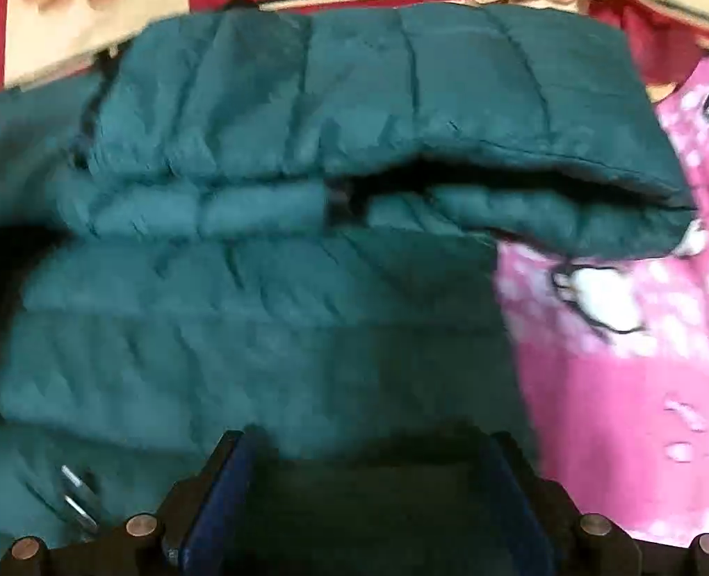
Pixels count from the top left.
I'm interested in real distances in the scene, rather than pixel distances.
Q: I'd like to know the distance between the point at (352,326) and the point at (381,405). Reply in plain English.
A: About 3.1 cm, straight-line.
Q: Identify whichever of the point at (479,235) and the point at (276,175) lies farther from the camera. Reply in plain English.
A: The point at (479,235) is more distant.
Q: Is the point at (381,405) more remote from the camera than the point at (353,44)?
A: no
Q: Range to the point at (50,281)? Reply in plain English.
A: Around 16.0 cm.
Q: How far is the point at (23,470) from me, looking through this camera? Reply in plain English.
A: The camera is 11.4 cm from the point at (23,470).
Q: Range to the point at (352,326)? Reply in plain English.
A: That's 15.1 cm.
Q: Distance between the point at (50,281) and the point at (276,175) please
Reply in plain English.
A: approx 11.4 cm
